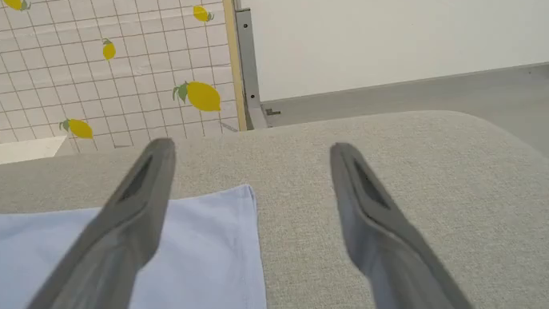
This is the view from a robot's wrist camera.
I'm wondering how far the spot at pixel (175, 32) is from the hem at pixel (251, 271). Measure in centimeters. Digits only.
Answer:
73.4
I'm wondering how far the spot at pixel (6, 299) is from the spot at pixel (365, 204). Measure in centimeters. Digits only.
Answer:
32.3
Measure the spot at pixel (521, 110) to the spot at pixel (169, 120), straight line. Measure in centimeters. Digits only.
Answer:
100.4
